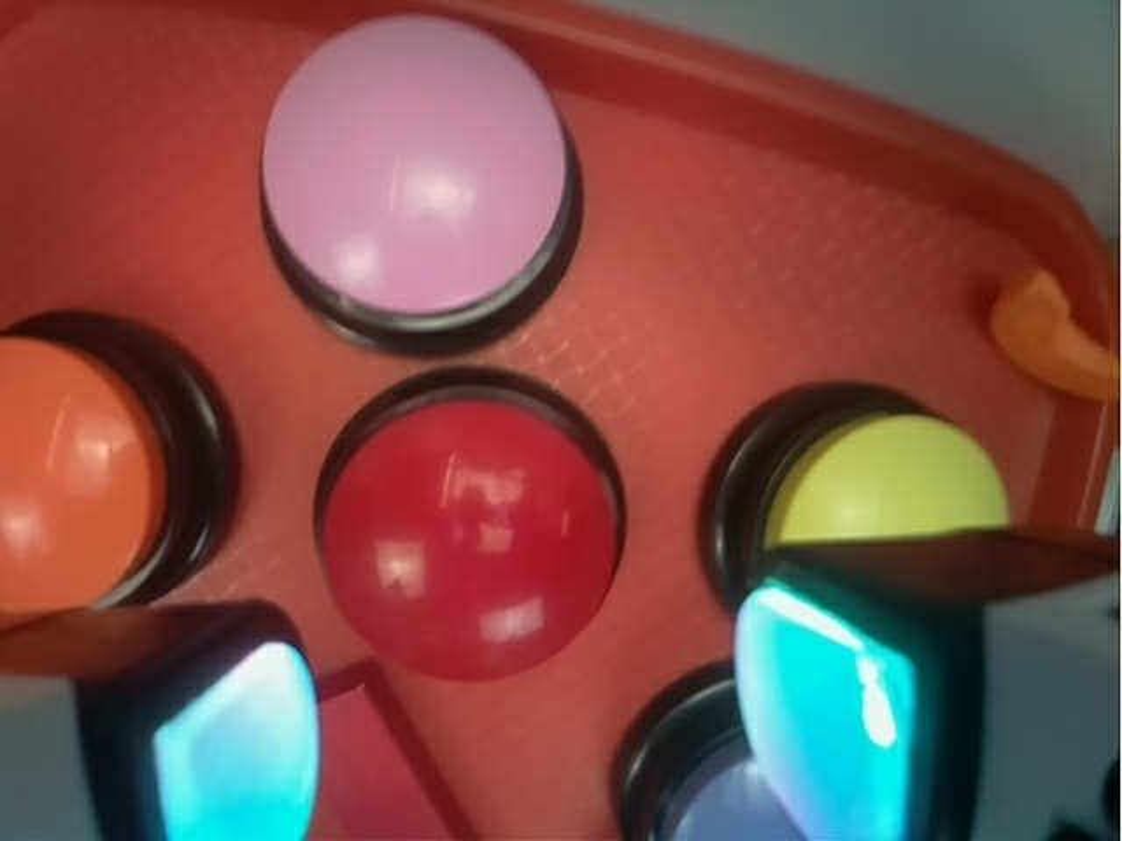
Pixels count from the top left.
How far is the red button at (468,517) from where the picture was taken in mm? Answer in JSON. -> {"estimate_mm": 132}
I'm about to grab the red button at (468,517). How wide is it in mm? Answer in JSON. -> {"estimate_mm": 72}
